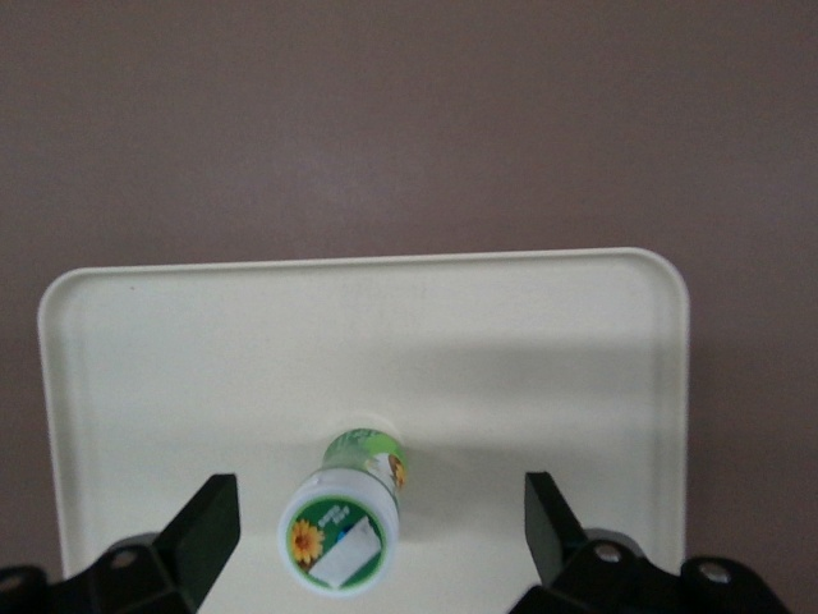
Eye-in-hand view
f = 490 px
Query: Does the cream tray at (193, 358) appear on the left or right relative to the tool tip?
Result: Left
Query: Does the green gum at (344, 528) appear on the left or right relative to the tool tip?
Result: Left
Query: Please estimate how far the green gum at (344, 528) lies ahead of the gripper tips along its pointing axis. (in mm)
Result: 60 millimetres
Query: Distance from the jaw tips to the cream tray at (193, 358) along the approach axis (mm)?
Result: 151 millimetres
